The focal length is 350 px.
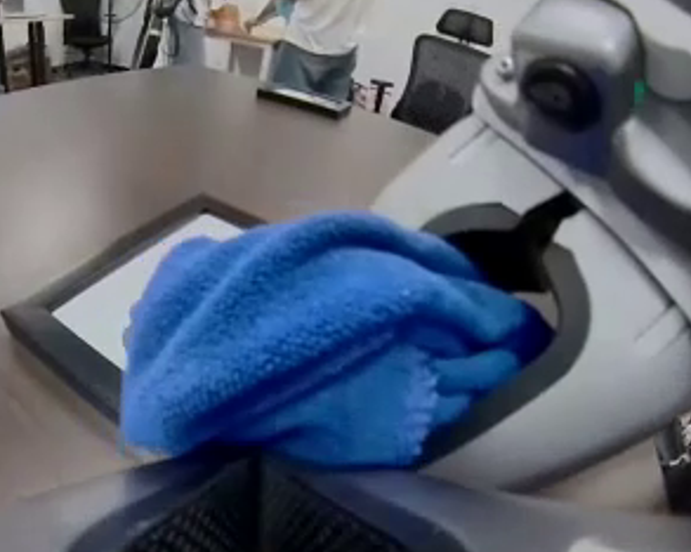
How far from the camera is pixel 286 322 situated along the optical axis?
7.6 cm

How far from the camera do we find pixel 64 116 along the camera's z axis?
1.029 feet

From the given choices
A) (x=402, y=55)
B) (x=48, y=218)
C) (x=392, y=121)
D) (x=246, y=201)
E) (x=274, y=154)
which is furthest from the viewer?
(x=402, y=55)

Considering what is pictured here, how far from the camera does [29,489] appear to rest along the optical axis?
0.247 ft

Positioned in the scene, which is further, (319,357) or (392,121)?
(392,121)

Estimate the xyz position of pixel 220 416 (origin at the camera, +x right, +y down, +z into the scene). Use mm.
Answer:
(-27, 32, 72)

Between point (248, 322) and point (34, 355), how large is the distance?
0.115 m

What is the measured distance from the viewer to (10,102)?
315mm

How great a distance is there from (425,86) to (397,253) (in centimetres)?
226.3

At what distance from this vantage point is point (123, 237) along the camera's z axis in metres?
0.176

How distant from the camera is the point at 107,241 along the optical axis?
17.9cm

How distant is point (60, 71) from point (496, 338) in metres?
4.733

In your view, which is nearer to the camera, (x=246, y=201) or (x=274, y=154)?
(x=246, y=201)

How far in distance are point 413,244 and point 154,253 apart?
14.1 centimetres

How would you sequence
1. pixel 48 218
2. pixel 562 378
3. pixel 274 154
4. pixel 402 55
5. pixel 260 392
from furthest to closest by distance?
1. pixel 402 55
2. pixel 274 154
3. pixel 48 218
4. pixel 562 378
5. pixel 260 392

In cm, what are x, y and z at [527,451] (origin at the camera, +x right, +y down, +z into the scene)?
(5.5, 5.0, 9.8)

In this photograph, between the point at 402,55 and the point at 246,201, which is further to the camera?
the point at 402,55

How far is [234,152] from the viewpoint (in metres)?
0.342

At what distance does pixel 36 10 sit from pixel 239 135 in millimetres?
4580

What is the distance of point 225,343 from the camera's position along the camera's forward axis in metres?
0.073

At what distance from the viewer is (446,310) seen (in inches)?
3.70

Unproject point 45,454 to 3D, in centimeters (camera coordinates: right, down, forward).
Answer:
(-10.0, 6.5, 8.6)

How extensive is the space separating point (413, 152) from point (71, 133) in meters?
0.464
